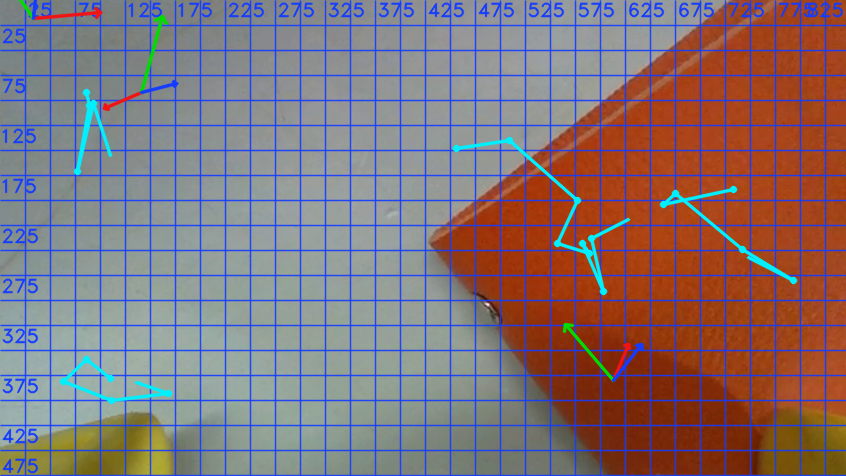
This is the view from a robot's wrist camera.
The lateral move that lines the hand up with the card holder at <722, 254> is 4 centimeters right.
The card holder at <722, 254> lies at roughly 9 centimeters from the camera.
